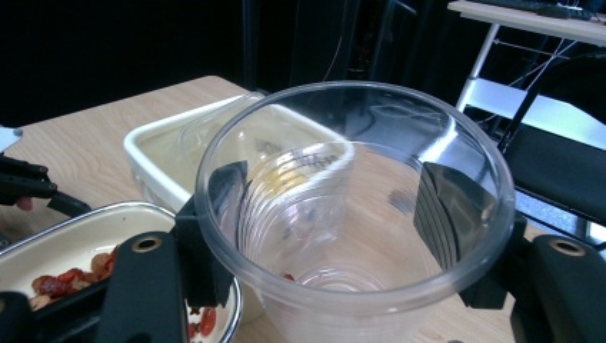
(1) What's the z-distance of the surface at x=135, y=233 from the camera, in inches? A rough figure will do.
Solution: Approx. 9 inches.
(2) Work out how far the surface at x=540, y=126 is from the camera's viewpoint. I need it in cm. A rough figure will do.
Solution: Approx. 144 centimetres.
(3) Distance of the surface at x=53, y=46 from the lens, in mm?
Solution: Approx. 920 millimetres.
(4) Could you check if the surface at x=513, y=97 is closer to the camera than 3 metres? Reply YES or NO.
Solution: YES.
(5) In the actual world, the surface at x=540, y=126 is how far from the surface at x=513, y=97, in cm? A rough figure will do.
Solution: Approx. 18 centimetres.
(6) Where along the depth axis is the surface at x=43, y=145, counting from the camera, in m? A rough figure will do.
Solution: Approx. 0.48 metres.
